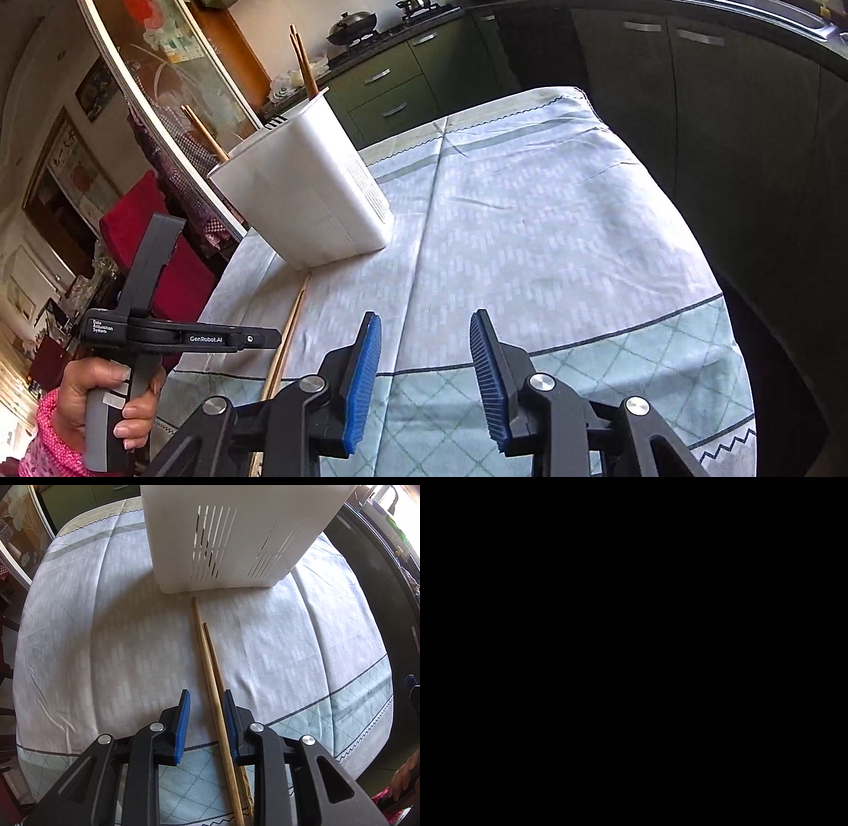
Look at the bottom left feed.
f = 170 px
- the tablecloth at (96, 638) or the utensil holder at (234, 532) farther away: The tablecloth
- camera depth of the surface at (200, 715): 13.6 cm
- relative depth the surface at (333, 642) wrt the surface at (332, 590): -2.9 cm
